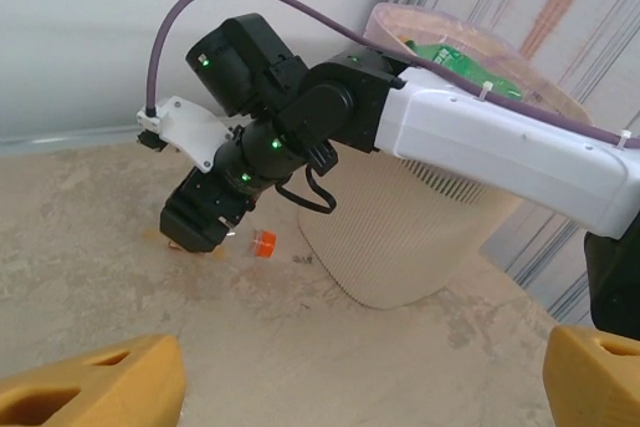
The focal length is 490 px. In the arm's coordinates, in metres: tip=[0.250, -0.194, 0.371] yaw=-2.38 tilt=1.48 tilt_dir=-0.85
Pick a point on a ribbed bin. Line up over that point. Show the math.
Ribbed bin: at (405, 223)
Where the gripper would land: below the image
Error right in the image: about 0.142 m
Error up in the image: about 0.356 m
Image right, in the arm's axes = (cos(yaw), sin(yaw)) = (cos(-2.38), sin(-2.38)) = (-0.724, -0.690)
Image up, in the arm's axes = (-sin(yaw), cos(yaw)) = (0.690, -0.724)
Move = error right * image right + error up * image up = 0.142 * (-0.724, -0.690) + 0.356 * (0.690, -0.724) = (0.143, -0.356) m
Goal = tip + move = (0.250, -0.194) + (0.143, -0.356) = (0.393, -0.550) m
Length of the move = sqrt(0.143^2 + (-0.356)^2) = 0.384 m
Already lined up (within 0.02 m)? 0.384 >= 0.02, so no
